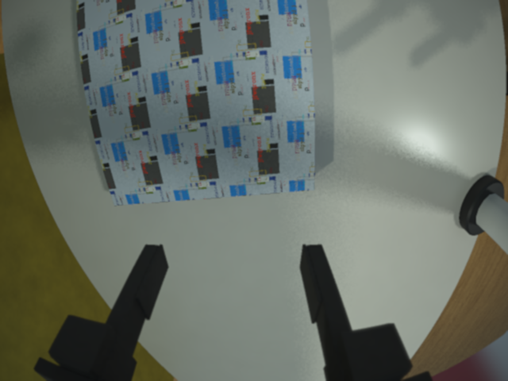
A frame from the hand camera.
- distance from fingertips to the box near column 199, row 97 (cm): 12
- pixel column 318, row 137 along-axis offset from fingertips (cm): 13
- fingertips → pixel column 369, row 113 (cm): 18
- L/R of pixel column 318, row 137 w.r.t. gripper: right
